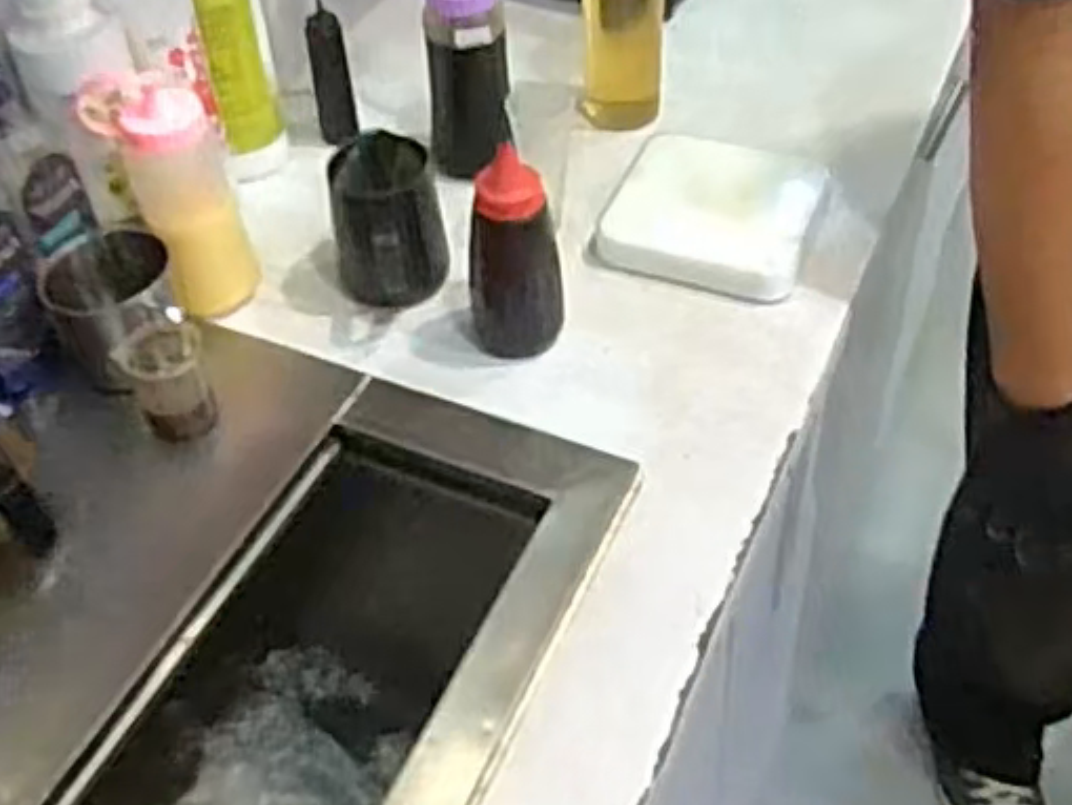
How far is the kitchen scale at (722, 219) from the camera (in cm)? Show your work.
Edge pixels: (614, 191), (809, 238)
Actual size ≈ 16.2 cm
Size in pixels = sqrt((809 - 614)^2 + (238 - 191)^2) = 201 px
Focal length ≈ 1210 px
Depth = focal length * actual size / size in pixels = 1210 * 16.2 / 201 = 97.5 cm
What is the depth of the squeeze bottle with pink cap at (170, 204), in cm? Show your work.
Edge pixels: (116, 73), (243, 309)
Actual size ≈ 20.4 cm
Size in pixels = sqrt((243 - 116)^2 + (309 - 73)^2) = 268 px
Depth = focal length * actual size / size in pixels = 1210 * 20.4 / 268 = 92.1 cm
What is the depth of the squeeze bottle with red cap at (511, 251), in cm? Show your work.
Edge pixels: (507, 141), (521, 361)
Actual size ≈ 15.9 cm
Size in pixels = sqrt((521 - 507)^2 + (361 - 141)^2) = 220 px
Depth = focal length * actual size / size in pixels = 1210 * 15.9 / 220 = 87.5 cm
